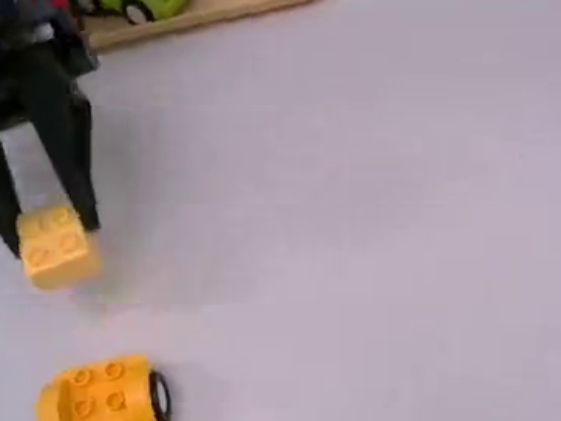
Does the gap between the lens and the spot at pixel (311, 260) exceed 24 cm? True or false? true
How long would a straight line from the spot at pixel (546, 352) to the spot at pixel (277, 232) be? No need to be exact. Approximately 17 cm.
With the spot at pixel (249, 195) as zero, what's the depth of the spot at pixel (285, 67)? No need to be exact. About 6 cm further away.
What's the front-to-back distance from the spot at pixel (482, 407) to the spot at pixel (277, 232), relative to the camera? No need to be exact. Estimated 7 cm.
